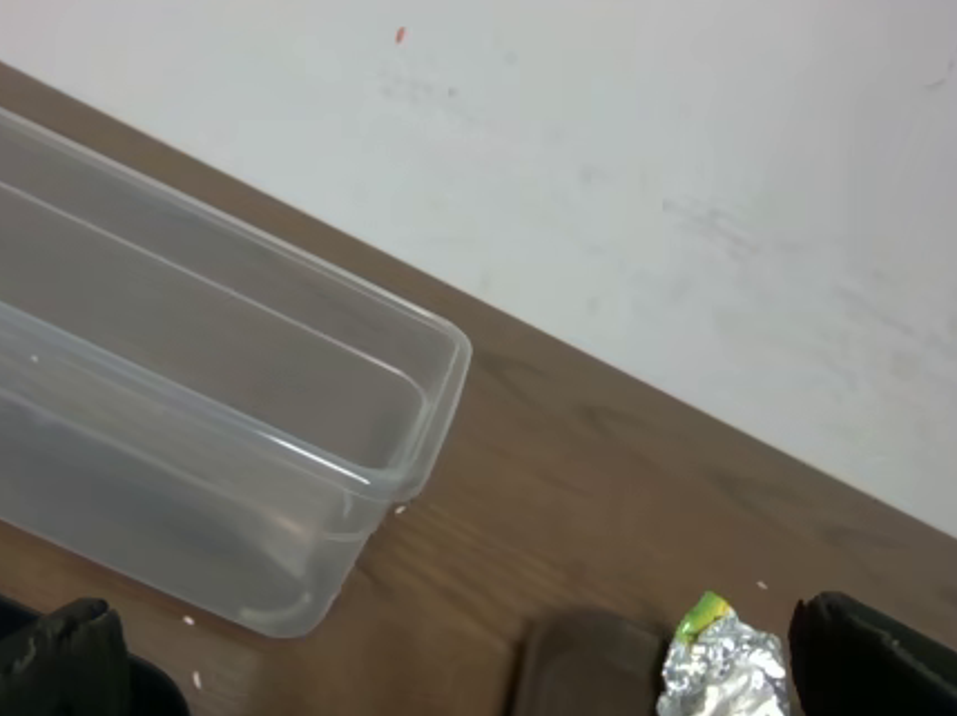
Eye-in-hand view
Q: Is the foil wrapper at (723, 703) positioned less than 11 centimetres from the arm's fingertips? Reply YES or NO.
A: NO
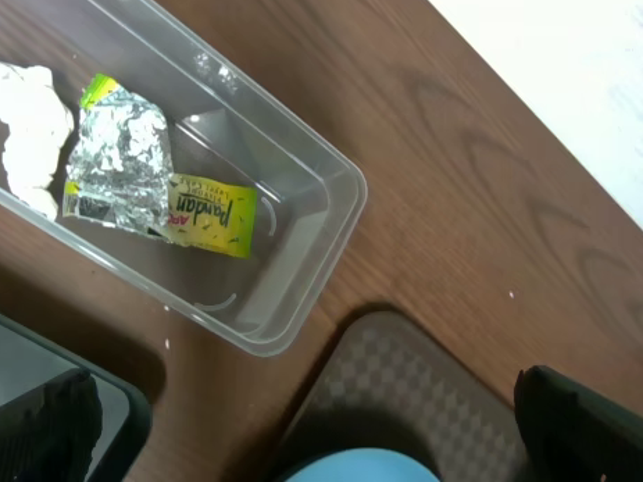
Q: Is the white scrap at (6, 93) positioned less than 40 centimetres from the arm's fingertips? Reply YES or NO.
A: YES
